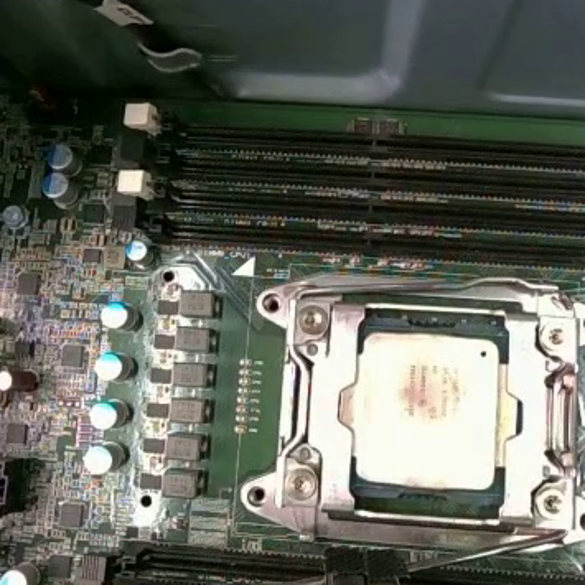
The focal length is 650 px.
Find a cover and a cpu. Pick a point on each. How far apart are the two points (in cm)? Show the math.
Cover: pixel (554, 389), depth ≈ 18.3 cm
Cpu: pixel (425, 399), depth ≈ 18.2 cm
Difference across the image ≈ 3.7 cm
Depth difference = 18.3 − 18.2 = 0.1 cm
Total distance = √(difference across the image² + depth difference²) = √(3.7² + 0.1²) = 3.7 cm
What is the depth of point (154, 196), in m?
0.188
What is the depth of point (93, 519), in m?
0.189
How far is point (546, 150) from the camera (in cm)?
19.3
